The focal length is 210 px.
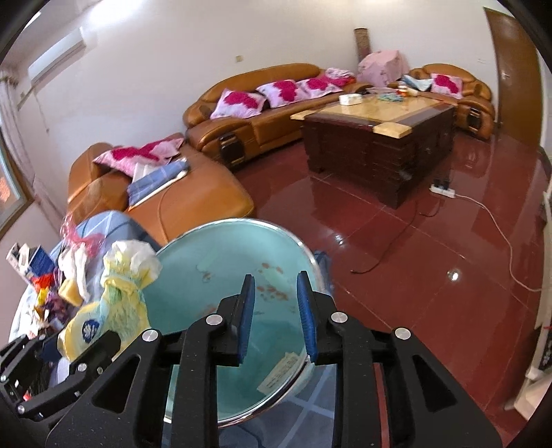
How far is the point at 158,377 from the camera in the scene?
2.03 inches

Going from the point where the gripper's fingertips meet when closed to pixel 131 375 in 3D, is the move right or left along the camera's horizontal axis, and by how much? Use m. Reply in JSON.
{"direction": "left", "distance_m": 0.051}

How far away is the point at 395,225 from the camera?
951 millimetres

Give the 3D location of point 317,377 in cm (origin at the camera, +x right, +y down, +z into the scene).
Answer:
(7.0, 23.7, 26.8)

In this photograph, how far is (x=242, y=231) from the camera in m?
0.25

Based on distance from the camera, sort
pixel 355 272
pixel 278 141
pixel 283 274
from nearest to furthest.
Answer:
pixel 283 274 → pixel 355 272 → pixel 278 141

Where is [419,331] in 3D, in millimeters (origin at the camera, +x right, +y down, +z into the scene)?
(525, 377, 562)

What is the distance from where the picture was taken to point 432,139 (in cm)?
95.9

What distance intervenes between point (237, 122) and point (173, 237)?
131.1 cm

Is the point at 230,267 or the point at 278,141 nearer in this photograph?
the point at 230,267

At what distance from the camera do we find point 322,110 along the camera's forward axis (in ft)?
4.12

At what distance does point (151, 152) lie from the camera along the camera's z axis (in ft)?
4.66

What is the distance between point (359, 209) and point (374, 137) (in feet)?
1.33

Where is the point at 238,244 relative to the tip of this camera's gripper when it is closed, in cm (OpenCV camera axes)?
(-4.4, -1.3, 13.6)

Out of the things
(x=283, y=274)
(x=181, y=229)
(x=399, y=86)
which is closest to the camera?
(x=283, y=274)

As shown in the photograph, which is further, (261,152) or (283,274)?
(261,152)

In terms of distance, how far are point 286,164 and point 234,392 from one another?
5.519 ft

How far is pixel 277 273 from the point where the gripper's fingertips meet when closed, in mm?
147

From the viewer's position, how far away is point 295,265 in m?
0.22

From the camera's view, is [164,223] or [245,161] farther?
[245,161]

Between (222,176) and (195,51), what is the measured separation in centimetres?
220.2

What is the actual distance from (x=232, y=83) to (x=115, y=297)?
2.55 meters

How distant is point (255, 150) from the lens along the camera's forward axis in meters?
1.82

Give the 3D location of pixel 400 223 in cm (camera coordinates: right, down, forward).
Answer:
(64.4, -1.5, 94.5)

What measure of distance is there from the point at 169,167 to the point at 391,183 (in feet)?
3.95

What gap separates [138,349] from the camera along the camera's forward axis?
56mm

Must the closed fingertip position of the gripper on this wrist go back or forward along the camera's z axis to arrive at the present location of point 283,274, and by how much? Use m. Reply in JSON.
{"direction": "forward", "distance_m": 0.136}
